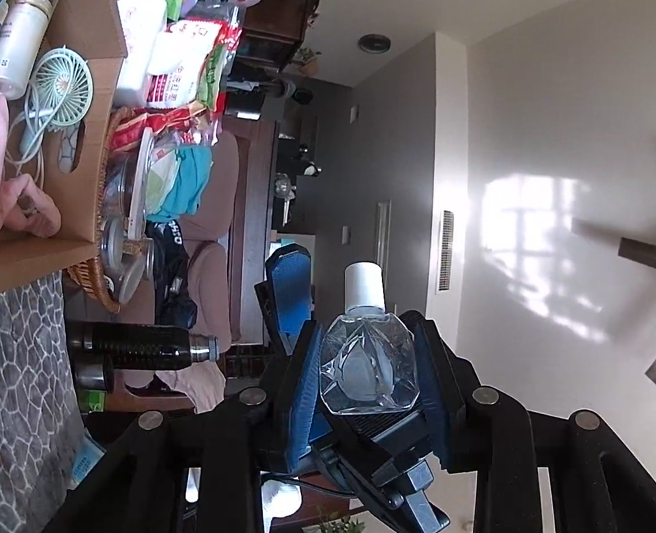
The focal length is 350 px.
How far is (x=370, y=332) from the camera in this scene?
0.389 ft

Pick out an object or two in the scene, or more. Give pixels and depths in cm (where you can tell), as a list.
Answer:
- small clear bottle (364, 370)
- wicker basket (90, 274): 39.3 cm
- black flashlight (141, 345): 53.3 cm

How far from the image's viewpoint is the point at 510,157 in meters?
2.154

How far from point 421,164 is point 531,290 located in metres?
1.354

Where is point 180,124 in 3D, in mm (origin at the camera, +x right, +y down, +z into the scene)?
(-254, -231, 508)

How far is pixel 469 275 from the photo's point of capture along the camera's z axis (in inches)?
101.58

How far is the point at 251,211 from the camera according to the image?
2093 millimetres

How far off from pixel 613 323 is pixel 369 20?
290.3 cm

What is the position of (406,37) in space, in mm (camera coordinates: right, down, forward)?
(666, -2068, 2569)

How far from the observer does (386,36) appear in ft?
8.552

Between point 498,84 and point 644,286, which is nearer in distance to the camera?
point 644,286

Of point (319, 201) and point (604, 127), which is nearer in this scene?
point (604, 127)

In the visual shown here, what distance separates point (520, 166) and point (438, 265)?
0.989 m

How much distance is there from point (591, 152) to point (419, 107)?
1.562 meters

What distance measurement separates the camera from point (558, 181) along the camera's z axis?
5.840 ft

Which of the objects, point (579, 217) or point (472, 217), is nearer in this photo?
point (579, 217)

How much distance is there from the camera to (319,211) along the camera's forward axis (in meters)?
4.597

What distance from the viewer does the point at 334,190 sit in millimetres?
4205
